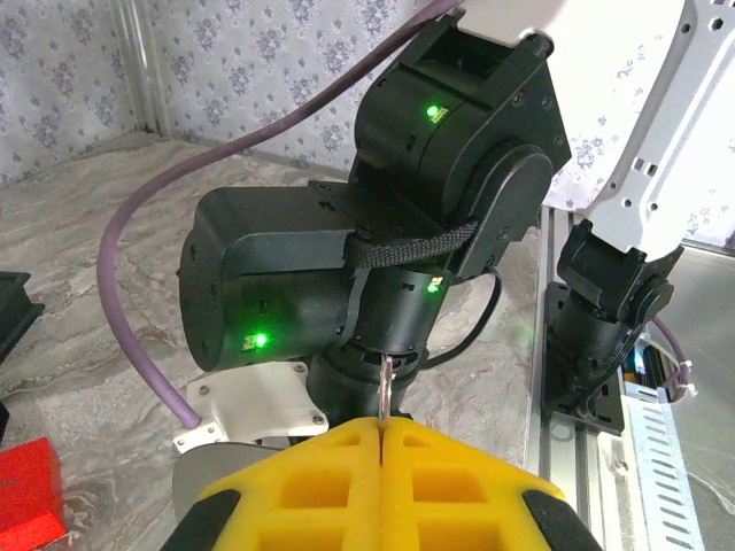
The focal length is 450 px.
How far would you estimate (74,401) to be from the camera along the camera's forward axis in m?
0.36

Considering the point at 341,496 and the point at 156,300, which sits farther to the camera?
the point at 156,300

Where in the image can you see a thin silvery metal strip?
(385, 388)

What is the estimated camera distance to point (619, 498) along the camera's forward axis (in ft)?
1.13

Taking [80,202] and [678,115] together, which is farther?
[80,202]

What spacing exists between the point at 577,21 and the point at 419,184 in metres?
0.08

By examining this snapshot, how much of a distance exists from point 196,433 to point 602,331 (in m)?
0.35

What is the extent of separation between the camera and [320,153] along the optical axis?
800 mm

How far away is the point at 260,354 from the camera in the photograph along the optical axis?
17.3 centimetres

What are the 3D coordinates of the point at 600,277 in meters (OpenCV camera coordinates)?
(0.190, 0.001, 0.376)

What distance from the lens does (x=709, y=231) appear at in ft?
2.16

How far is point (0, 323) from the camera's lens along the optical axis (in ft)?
1.27

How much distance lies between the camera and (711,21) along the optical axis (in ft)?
0.87

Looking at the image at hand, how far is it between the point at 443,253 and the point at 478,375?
27.8 centimetres

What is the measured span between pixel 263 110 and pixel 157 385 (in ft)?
2.27

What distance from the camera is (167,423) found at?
35.7cm

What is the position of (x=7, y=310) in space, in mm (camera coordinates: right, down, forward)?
(-325, 30, 396)

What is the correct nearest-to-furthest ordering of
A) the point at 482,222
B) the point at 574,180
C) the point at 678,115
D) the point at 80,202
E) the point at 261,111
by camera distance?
1. the point at 482,222
2. the point at 678,115
3. the point at 80,202
4. the point at 574,180
5. the point at 261,111
